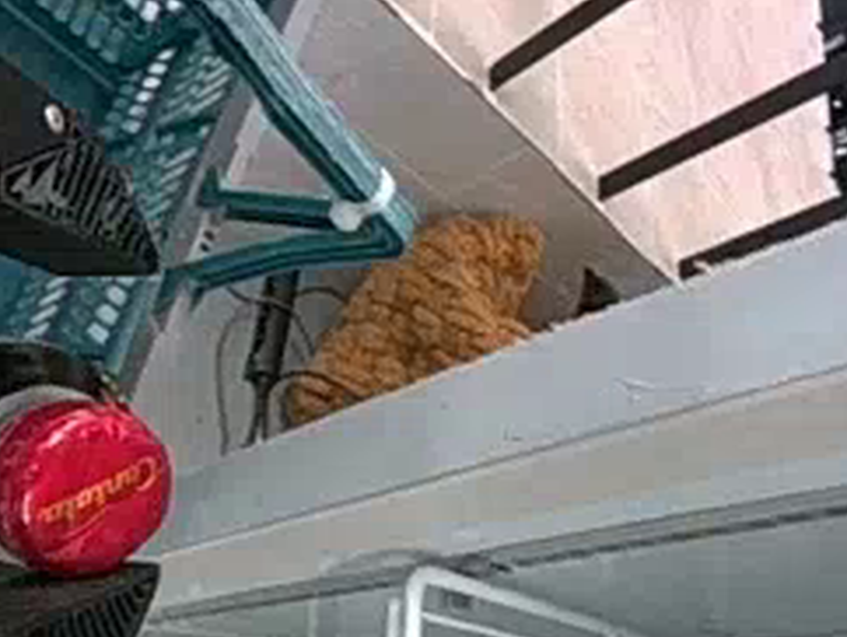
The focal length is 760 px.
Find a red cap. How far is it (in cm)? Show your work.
Position in the image: (75, 467)
Edge pixels: (12, 549), (138, 423)
Span in pixels = √((138 − 12)² + (549 − 423)²) = 178 px
Physical span ≈ 3.4 cm
Distance from the camera = focal length × physical span ÷ span in pixels = 760 × 3.4 ÷ 178 = 14.5 cm
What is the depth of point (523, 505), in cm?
27.6
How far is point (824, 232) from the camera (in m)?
0.197
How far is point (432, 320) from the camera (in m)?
1.095
